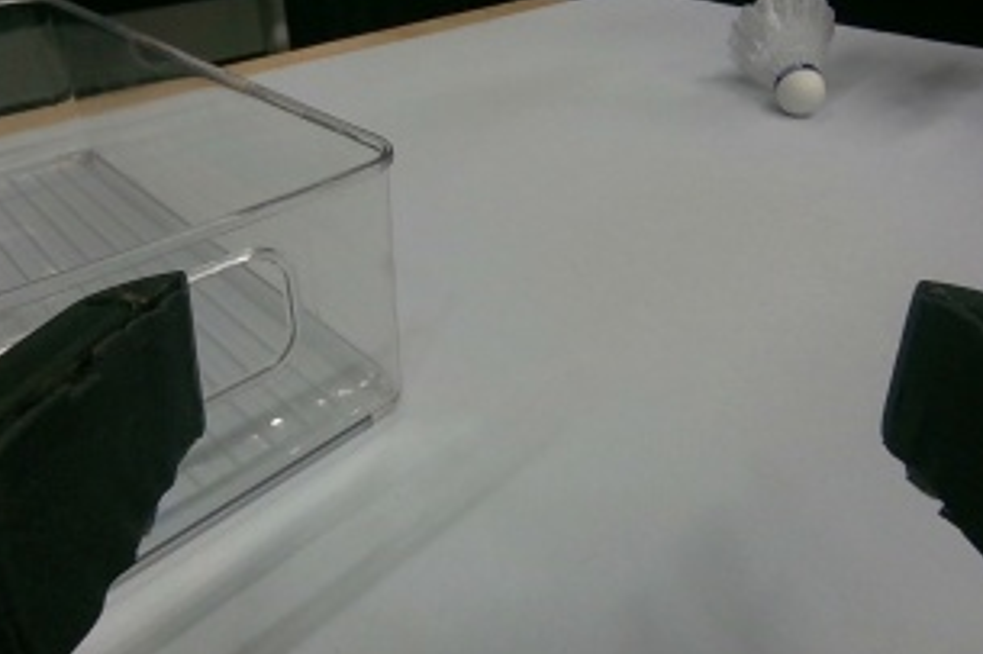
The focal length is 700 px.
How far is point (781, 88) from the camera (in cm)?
40.1
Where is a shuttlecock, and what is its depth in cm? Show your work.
Pixel: (784, 43)
Endpoints: (728, 43), (827, 56)
Span in pixels = sqrt((827 - 728)^2 + (56 - 43)^2) = 100 px
Real span ≈ 6.1 cm
Distance = focal length * real span / span in pixels = 700 * 6.1 / 100 = 42.7 cm
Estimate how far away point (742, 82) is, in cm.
45.4
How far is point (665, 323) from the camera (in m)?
0.238
